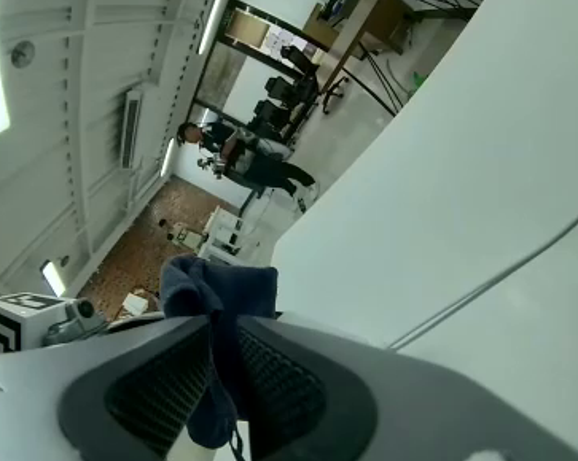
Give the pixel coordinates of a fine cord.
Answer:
(236,441)

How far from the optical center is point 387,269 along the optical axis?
0.253 meters

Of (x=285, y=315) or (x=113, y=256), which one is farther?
(x=113, y=256)

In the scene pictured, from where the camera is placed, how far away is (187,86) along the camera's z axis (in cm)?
390.8

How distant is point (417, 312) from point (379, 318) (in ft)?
0.139

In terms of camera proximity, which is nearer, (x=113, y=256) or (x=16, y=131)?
(x=16, y=131)

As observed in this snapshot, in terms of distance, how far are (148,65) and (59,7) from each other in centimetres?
211.6

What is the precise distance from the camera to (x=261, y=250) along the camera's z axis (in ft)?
11.142

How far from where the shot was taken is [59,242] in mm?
2747

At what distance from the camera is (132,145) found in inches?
121.14

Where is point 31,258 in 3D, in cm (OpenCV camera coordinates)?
(-344.5, 51.2, 214.6)

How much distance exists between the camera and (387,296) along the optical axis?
0.235 m

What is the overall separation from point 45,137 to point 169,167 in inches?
110.17

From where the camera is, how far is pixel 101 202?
3403 millimetres

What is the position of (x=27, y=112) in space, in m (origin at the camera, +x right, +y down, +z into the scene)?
(-2.274, -1.034, 1.193)

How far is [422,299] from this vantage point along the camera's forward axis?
7.75 inches

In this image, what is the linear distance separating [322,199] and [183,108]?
487.2 cm

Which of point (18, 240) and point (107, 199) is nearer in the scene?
point (18, 240)
